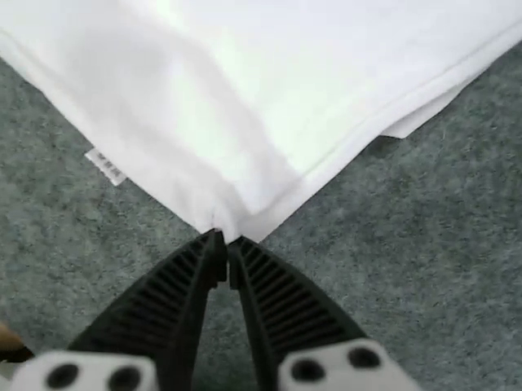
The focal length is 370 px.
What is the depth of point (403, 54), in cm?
13.6
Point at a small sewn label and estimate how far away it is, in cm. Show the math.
Pixel: (107, 165)
Endpoints: (90, 151), (121, 182)
Size in pixels = sqrt((121 - 90)^2 + (182 - 151)^2) = 44 px
Real size ≈ 1.9 cm
Depth = focal length * real size / size in pixels = 370 * 1.9 / 44 = 16.0 cm
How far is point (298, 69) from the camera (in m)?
0.14
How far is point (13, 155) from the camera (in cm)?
16.9
